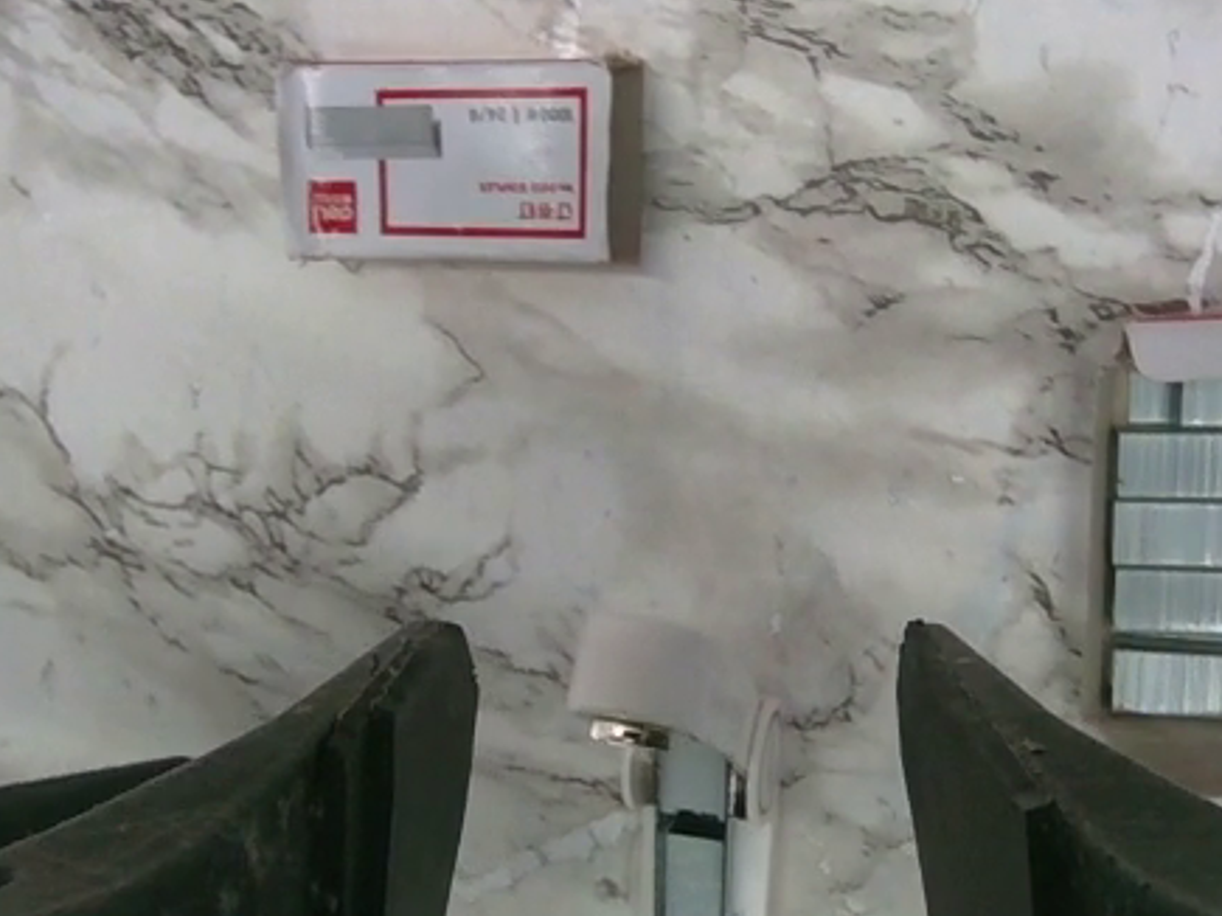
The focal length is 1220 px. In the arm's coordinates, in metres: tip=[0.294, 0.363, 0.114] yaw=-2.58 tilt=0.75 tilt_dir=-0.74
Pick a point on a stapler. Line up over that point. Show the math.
Stapler: pixel (692, 827)
Spot straight below the gripper: (817, 515)
Gap right in the picture ≈ -0.022 m
Gap up in the picture ≈ -0.061 m
Picture right, in the arm's axes = (cos(yaw), sin(yaw)) = (cos(-2.58), sin(-2.58)) = (-0.846, -0.533)
Picture up, in the arm's axes = (-sin(yaw), cos(yaw)) = (0.533, -0.846)
Move = gap right × picture right + gap up × picture up = -0.022 × (-0.846, -0.533) + (-0.061) × (0.533, -0.846) = (-0.014, 0.063) m
Goal = tip + move = (0.294, 0.363) + (-0.014, 0.063) = (0.280, 0.426) m
Length of the move = √((-0.014)² + 0.063²) = 0.065 m
Lined up to begin with (within 0.02 m)? 0.065 ≥ 0.02, so no
